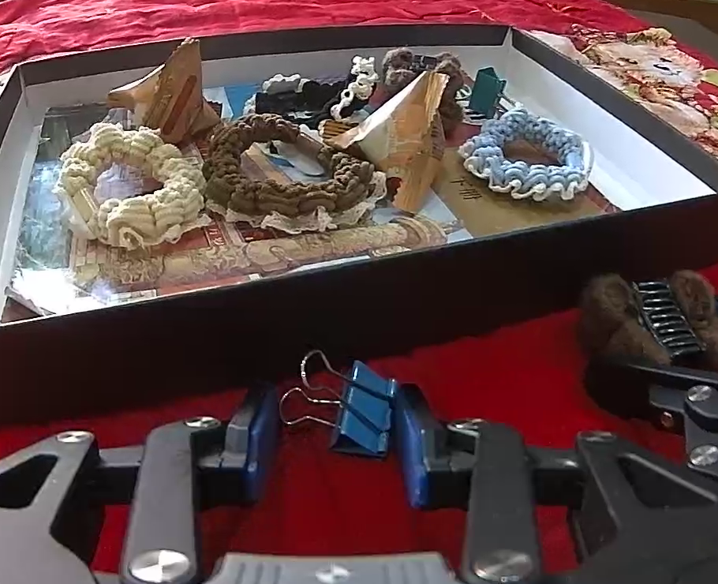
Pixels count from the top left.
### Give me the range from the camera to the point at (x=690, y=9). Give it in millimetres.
818

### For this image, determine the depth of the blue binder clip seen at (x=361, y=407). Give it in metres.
0.144

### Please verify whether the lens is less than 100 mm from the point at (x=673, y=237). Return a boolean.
False

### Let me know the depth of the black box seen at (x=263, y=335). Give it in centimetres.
16.6

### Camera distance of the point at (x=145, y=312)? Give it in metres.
0.146

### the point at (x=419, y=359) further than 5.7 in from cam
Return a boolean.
True

